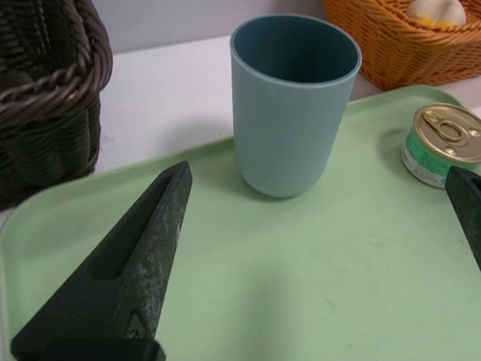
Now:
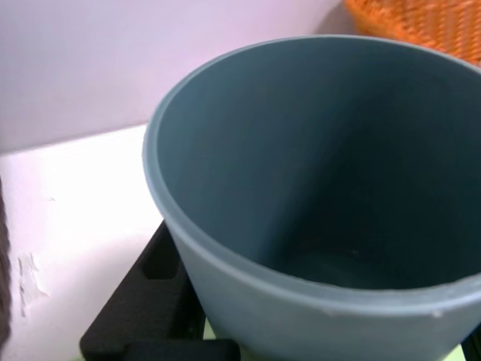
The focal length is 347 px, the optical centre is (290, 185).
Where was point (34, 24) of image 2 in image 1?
out of view
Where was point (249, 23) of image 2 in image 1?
out of view
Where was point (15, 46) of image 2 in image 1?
out of view
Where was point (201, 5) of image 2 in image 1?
out of view
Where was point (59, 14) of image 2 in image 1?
out of view
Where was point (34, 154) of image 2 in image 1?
hidden
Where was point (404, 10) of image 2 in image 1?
out of view
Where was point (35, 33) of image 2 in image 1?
out of view
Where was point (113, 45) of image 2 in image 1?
out of view
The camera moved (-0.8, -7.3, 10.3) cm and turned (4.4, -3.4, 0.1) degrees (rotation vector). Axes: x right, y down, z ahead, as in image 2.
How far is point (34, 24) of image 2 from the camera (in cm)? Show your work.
Same point in image 1: out of view, so can't triangulate
Estimated depth ≈ 20.1 cm
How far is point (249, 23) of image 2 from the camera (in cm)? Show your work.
Same point in image 1: out of view, so can't triangulate
Estimated depth ≈ 26.3 cm
